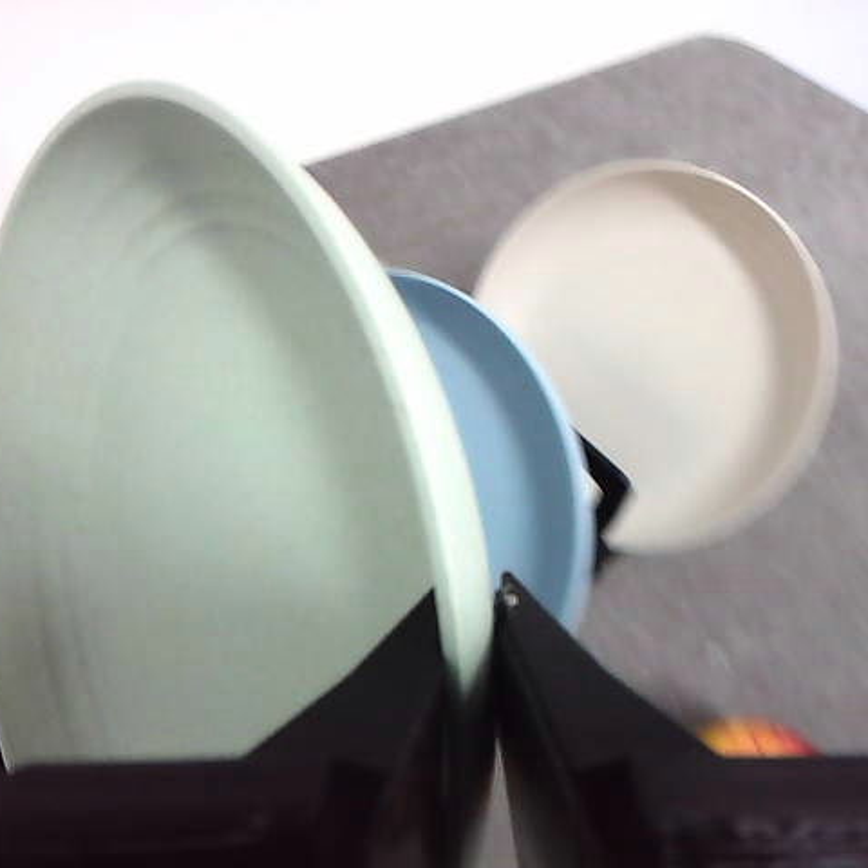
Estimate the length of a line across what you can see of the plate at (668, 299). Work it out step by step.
Real size: about 19.5 cm
Opposite edges: (587, 172), (768, 506)
Apparent size = sqrt((768 - 587)^2 + (506 - 172)^2) = 380 px
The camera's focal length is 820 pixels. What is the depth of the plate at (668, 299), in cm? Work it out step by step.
Depth = focal length * real size / apparent size = 820 * 19.5 / 380 = 42.1 cm
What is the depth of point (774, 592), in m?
0.477
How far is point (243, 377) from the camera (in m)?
0.179
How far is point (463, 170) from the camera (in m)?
0.699
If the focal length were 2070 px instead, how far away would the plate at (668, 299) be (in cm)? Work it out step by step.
Depth = focal length * real size / apparent size = 2070 * 19.5 / 380 = 106.2 cm
